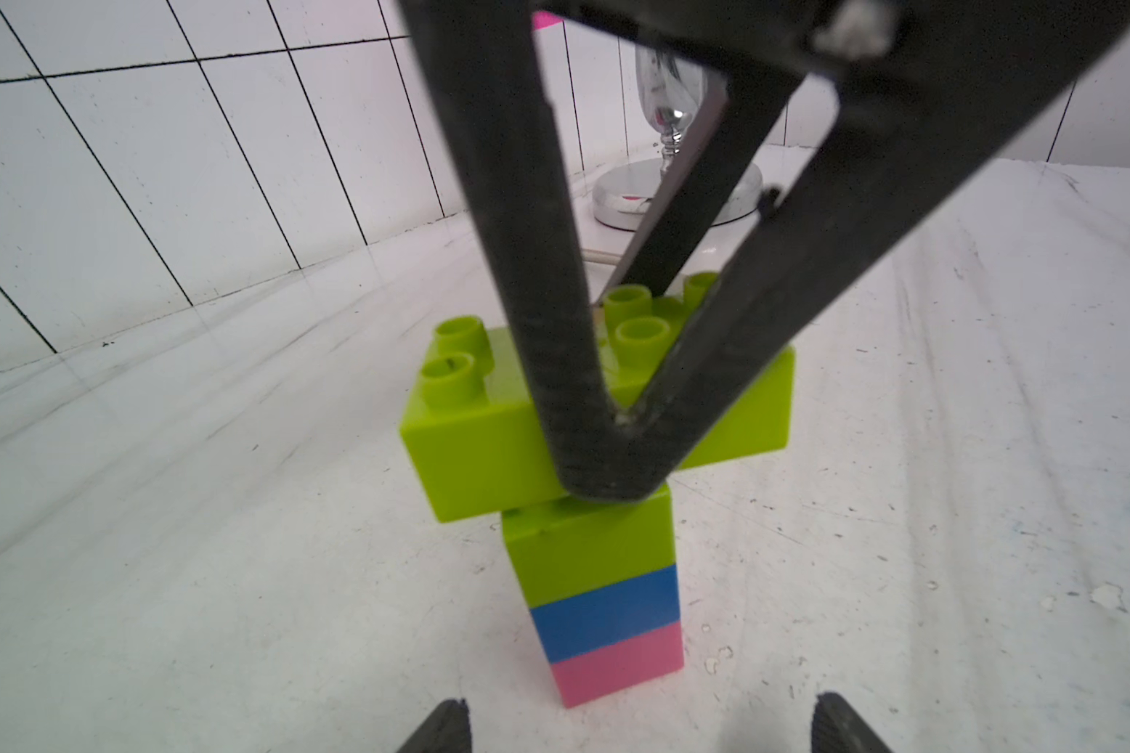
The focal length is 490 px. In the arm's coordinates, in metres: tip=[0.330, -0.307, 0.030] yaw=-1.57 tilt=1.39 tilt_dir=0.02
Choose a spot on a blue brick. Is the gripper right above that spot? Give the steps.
Blue brick: pixel (605, 612)
Spot straight below the gripper: (630, 714)
Error right in the image ≈ -0.004 m
Error up in the image ≈ 0.014 m
Image right, in the arm's axes = (cos(yaw), sin(yaw)) = (cos(-1.57), sin(-1.57)) = (0.001, -1.000)
Image up, in the arm's axes = (-sin(yaw), cos(yaw)) = (1.000, 0.001)
Move = error right · image right + error up · image up = -0.004 · (0.001, -1.000) + 0.014 · (1.000, 0.001) = (0.014, 0.004) m
Goal = tip + move = (0.330, -0.307) + (0.014, 0.004) = (0.344, -0.303) m
Length of the move = √(0.014² + 0.004²) = 0.015 m
Lined up (within 0.02 m)? 0.015 < 0.02, so yes
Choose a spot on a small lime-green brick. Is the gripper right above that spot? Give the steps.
Small lime-green brick: pixel (587, 542)
Spot straight below the gripper: (630, 714)
Error right in the image ≈ -0.004 m
Error up in the image ≈ 0.013 m
Image right, in the arm's axes = (cos(yaw), sin(yaw)) = (cos(-1.57), sin(-1.57)) = (0.001, -1.000)
Image up, in the arm's axes = (-sin(yaw), cos(yaw)) = (1.000, 0.001)
Move = error right · image right + error up · image up = -0.004 · (0.001, -1.000) + 0.013 · (1.000, 0.001) = (0.013, 0.004) m
Goal = tip + move = (0.330, -0.307) + (0.013, 0.004) = (0.343, -0.303) m
Length of the move = √(0.013² + 0.004²) = 0.014 m
Lined up (within 0.02 m)? 0.014 < 0.02, so yes
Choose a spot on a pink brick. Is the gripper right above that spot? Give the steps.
Pink brick: pixel (616, 665)
Spot straight below the gripper: (630, 714)
Error right in the image ≈ -0.003 m
Error up in the image ≈ 0.014 m
Image right, in the arm's axes = (cos(yaw), sin(yaw)) = (cos(-1.57), sin(-1.57)) = (0.001, -1.000)
Image up, in the arm's axes = (-sin(yaw), cos(yaw)) = (1.000, 0.001)
Move = error right · image right + error up · image up = -0.003 · (0.001, -1.000) + 0.014 · (1.000, 0.001) = (0.014, 0.003) m
Goal = tip + move = (0.330, -0.307) + (0.014, 0.003) = (0.344, -0.304) m
Length of the move = √(0.014² + 0.003²) = 0.014 m
Lined up (within 0.02 m)? 0.014 < 0.02, so yes
